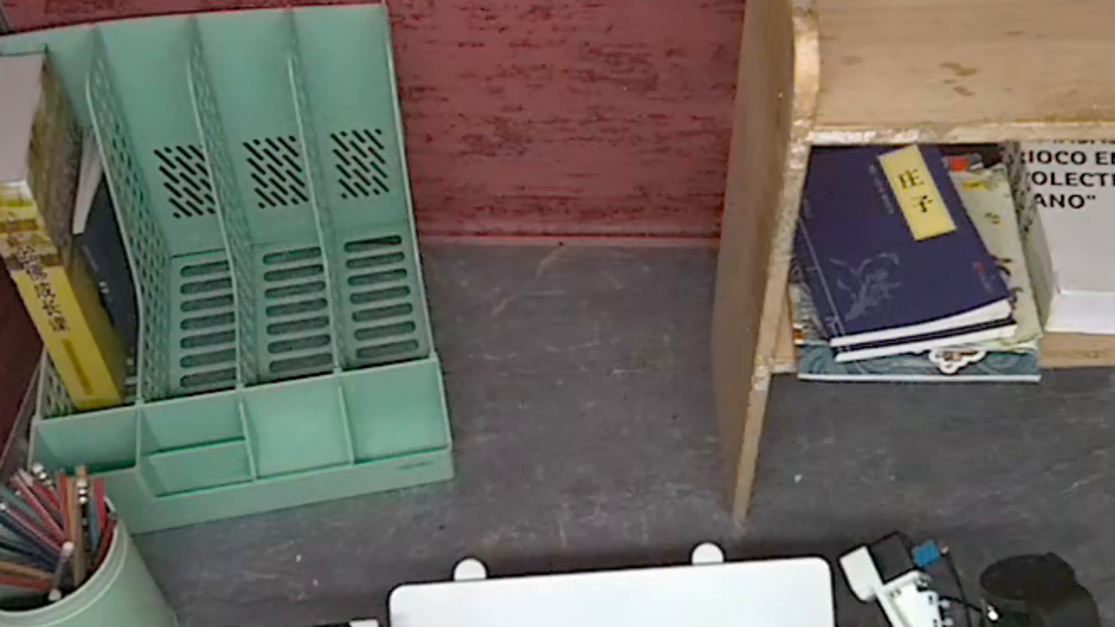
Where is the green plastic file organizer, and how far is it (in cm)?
(248, 182), 116.5 cm
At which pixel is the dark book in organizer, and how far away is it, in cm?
(101, 236), 101.5 cm
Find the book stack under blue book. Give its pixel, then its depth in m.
(1018, 358), 0.863 m
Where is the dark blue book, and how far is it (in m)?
(895, 261), 0.888 m
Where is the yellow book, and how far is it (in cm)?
(9, 152), 91.3 cm
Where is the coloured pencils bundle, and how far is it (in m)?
(31, 535), 0.865 m
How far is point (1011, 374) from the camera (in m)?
0.86
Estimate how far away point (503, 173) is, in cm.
120.2
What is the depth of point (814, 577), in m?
0.85
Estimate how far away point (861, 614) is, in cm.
82.1
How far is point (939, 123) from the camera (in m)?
0.71
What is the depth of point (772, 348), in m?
0.85
